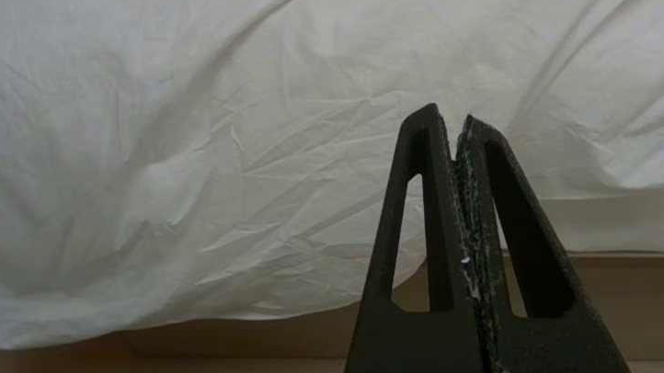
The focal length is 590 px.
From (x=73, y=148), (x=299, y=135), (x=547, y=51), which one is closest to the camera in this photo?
(x=547, y=51)

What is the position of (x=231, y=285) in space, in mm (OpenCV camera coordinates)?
(-88, 88, 550)

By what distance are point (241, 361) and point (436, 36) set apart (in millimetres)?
621

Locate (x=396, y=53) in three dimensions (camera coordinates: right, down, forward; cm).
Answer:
(5.0, -10.2, 45.0)

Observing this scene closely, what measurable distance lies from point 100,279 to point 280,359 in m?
0.376

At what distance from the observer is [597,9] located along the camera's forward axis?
1.412 feet

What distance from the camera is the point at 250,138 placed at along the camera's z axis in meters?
0.490

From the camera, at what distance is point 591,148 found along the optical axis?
466mm

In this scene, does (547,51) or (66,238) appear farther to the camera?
(66,238)

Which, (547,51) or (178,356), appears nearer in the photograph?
(547,51)

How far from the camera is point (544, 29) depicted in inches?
17.04

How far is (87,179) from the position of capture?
0.530m

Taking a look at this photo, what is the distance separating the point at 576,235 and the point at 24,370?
791 mm

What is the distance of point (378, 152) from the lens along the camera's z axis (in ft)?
1.542

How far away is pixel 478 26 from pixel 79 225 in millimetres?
384

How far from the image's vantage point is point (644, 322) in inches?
31.01

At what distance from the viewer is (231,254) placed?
531mm

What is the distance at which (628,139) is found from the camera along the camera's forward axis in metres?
0.464

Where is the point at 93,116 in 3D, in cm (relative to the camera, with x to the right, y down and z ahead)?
(-19.2, -5.8, 51.0)

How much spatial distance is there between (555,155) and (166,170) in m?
0.329

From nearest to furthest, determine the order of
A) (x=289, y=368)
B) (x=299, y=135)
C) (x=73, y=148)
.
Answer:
(x=299, y=135) < (x=73, y=148) < (x=289, y=368)

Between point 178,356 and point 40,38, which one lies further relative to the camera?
point 178,356

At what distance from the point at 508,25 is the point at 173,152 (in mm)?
292
